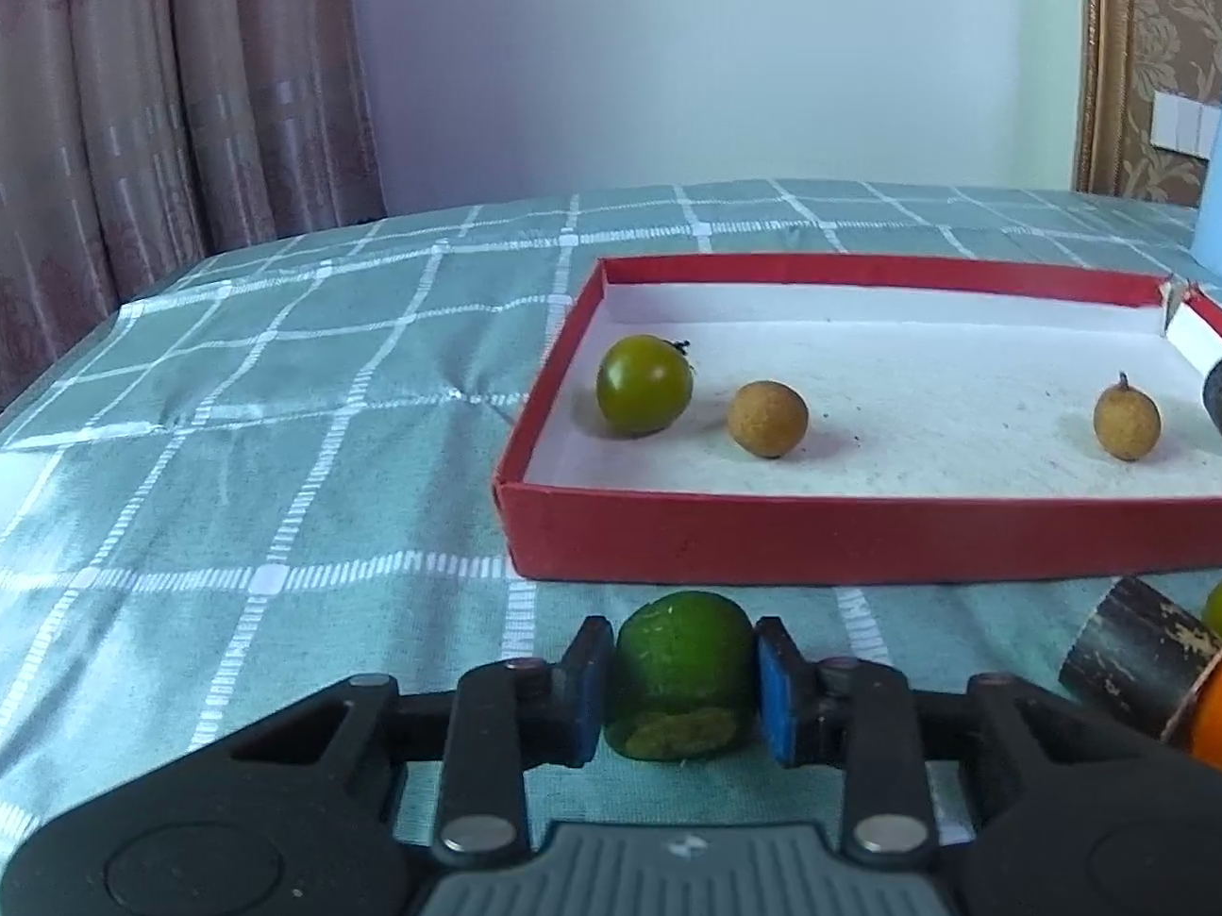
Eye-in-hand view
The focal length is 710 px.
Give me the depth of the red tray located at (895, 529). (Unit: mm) 178
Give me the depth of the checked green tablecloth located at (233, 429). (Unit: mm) 272
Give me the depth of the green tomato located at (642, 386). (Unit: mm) 240
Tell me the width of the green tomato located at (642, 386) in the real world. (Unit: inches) 1.3
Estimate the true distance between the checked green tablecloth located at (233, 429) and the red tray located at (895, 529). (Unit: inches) 11.0
